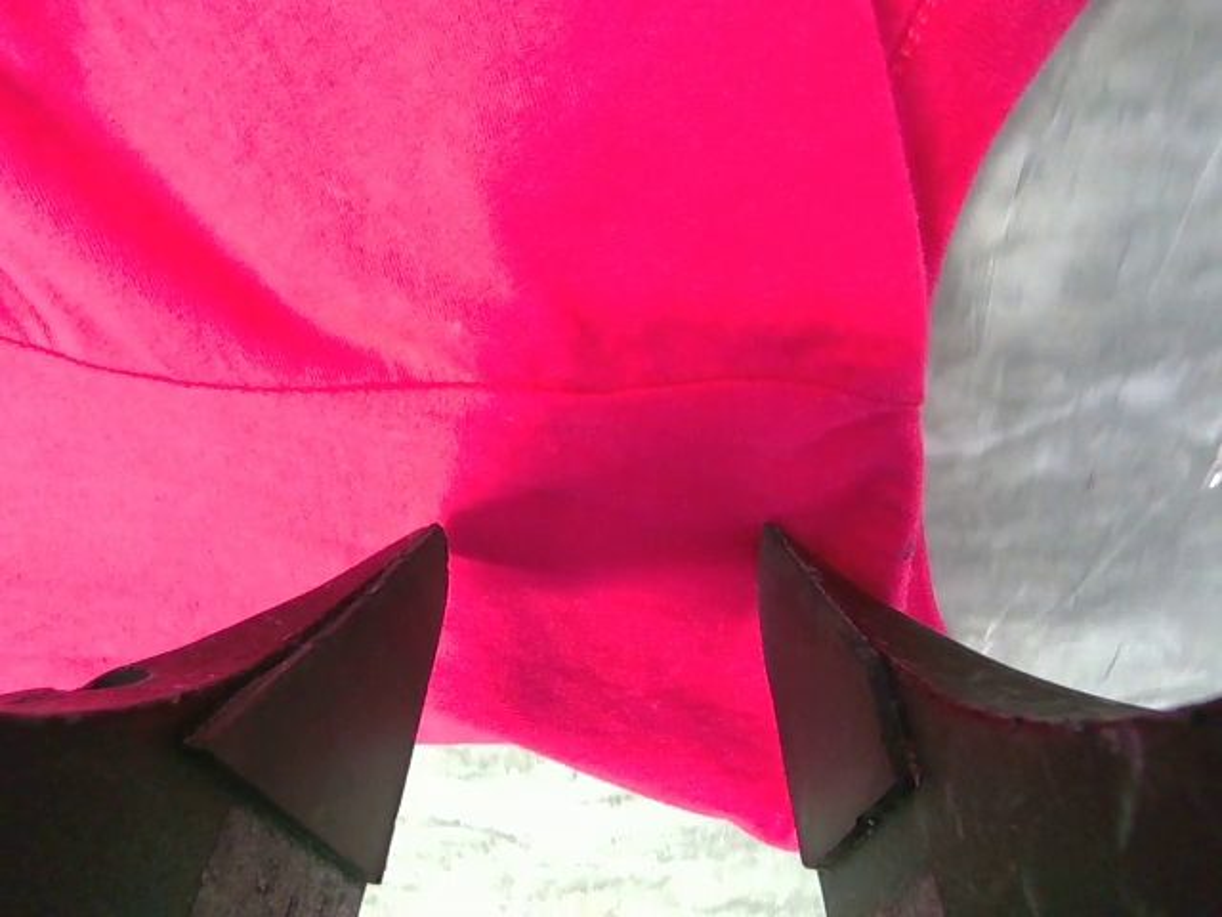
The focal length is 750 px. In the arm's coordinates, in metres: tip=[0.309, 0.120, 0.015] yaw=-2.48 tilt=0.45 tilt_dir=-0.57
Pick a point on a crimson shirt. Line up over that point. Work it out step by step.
Crimson shirt: at (480, 230)
Going straight down, the gripper lands at: (599, 547)
Gap right in the image ≈ -0.019 m
Gap up in the image ≈ 0.062 m
Image right, in the arm's axes = (cos(yaw), sin(yaw)) = (cos(-2.48), sin(-2.48)) = (-0.789, -0.614)
Image up, in the arm's axes = (-sin(yaw), cos(yaw)) = (0.614, -0.789)
Move = gap right × image right + gap up × image up = -0.019 × (-0.789, -0.614) + 0.062 × (0.614, -0.789) = (0.053, -0.037) m
Goal = tip + move = (0.309, 0.120) + (0.053, -0.037) = (0.362, 0.083) m
Length of the move = √(0.053² + (-0.037)²) = 0.065 m
Already lined up (within 0.02 m)? 0.065 ≥ 0.02, so no
